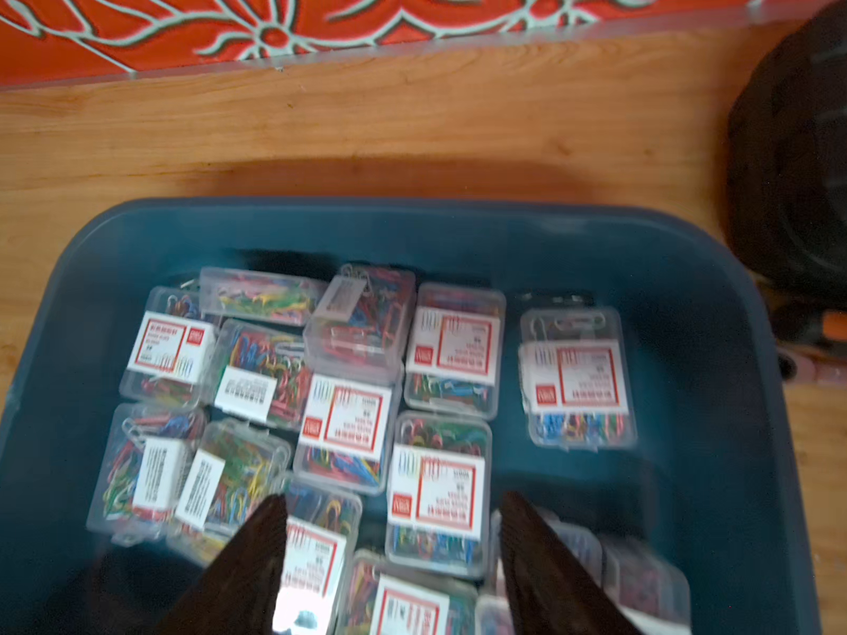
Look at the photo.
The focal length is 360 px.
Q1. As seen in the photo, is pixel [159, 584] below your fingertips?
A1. Yes.

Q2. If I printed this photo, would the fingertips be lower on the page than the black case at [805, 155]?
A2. Yes.

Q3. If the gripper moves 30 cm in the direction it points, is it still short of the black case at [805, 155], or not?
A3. No.

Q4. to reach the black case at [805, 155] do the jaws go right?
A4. Yes.

